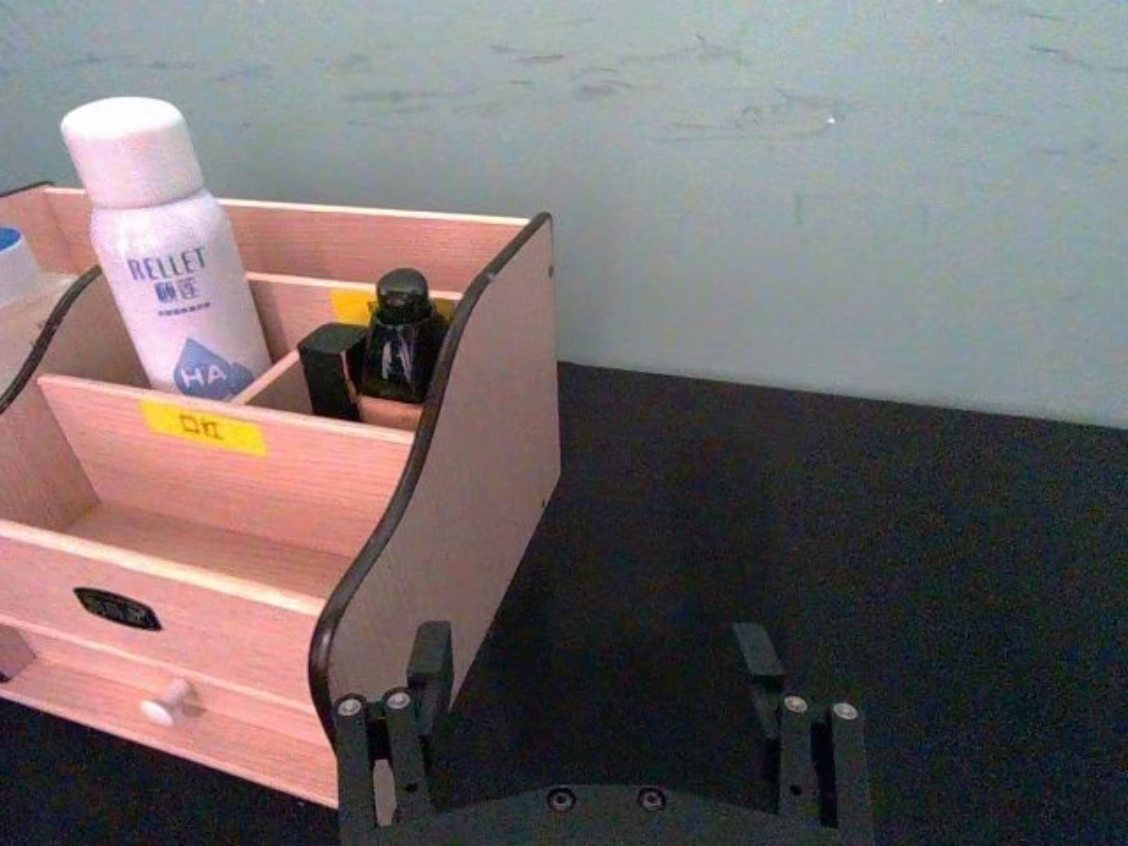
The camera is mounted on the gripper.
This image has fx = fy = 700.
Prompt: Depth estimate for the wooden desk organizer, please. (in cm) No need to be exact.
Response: 19 centimeters.

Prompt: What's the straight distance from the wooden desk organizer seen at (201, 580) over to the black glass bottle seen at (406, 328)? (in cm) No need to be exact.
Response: 9 centimeters.

